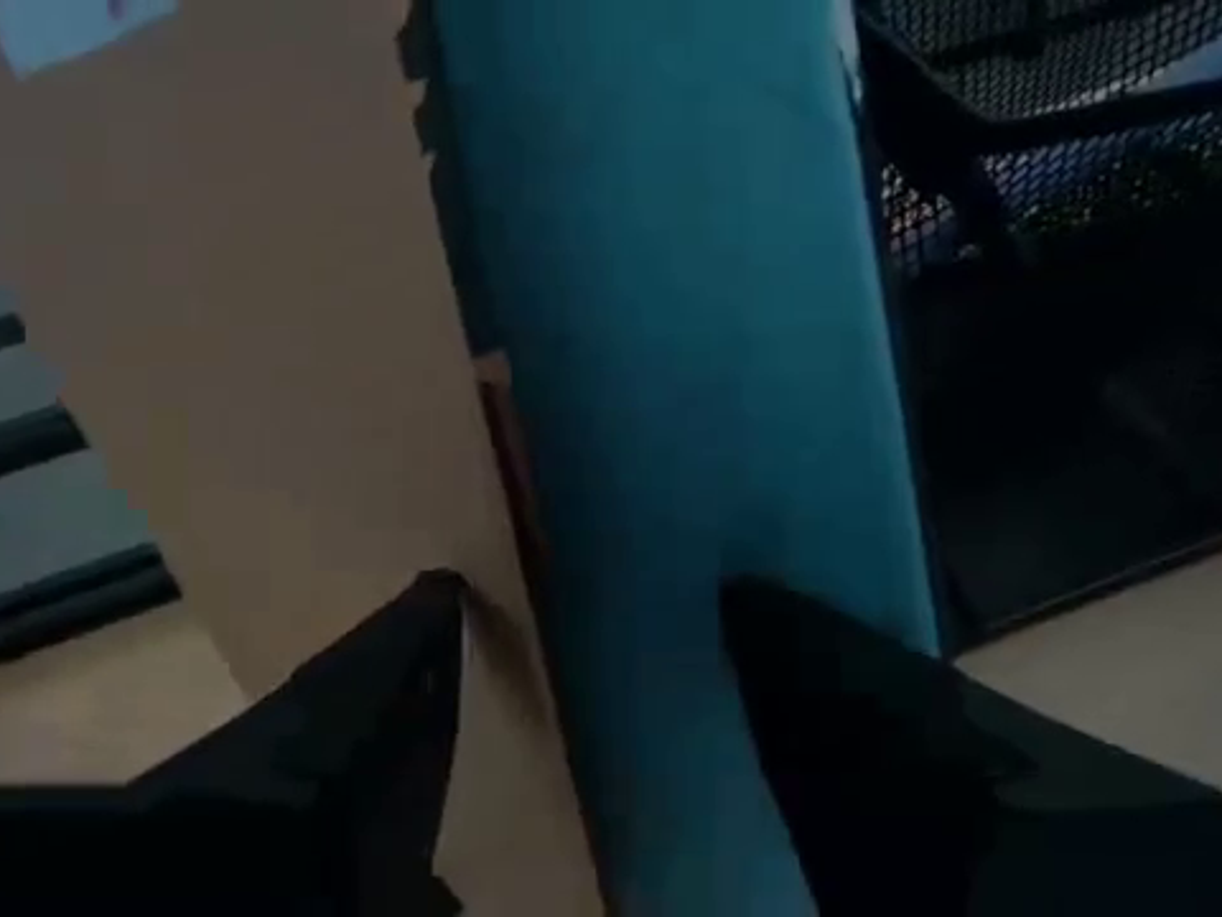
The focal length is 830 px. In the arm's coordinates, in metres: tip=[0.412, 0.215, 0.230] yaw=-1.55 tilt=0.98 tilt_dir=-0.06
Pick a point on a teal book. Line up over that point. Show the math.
Teal book: at (681, 383)
Where the gripper would land: (596, 610)
Offset right in the picture: about 0.005 m
Offset up in the picture: about 0.013 m
Picture right, in the arm's axes = (cos(yaw), sin(yaw)) = (cos(-1.55), sin(-1.55)) = (0.021, -1.000)
Picture up, in the arm's axes = (-sin(yaw), cos(yaw)) = (1.000, 0.021)
Move = offset right * picture right + offset up * picture up = 0.005 * (0.021, -1.000) + 0.013 * (1.000, 0.021) = (0.013, -0.005) m
New position = tip + move = (0.412, 0.215) + (0.013, -0.005) = (0.425, 0.210) m
Length of the move = sqrt(0.013^2 + (-0.005)^2) = 0.014 m
Already lined up (within 0.02 m)? 0.014 < 0.02, so yes
